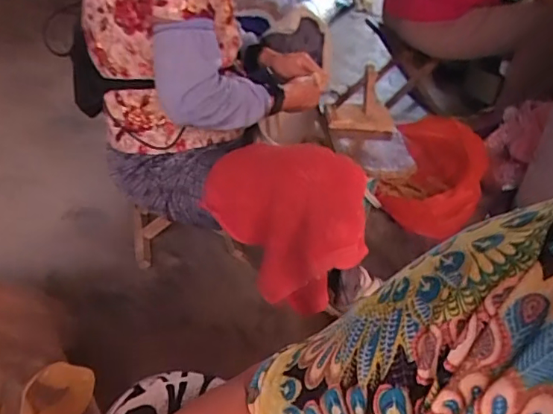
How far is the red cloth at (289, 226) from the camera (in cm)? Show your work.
Endpoints: (299, 143), (299, 311)
Physical size ≈ 28.9 cm
Size in pixels = 311 - 143 = 168 px
Focal length ≈ 520 px
Distance = focal length · physical size / size in pixels = 520 · 28.9 / 168 = 89.5 cm
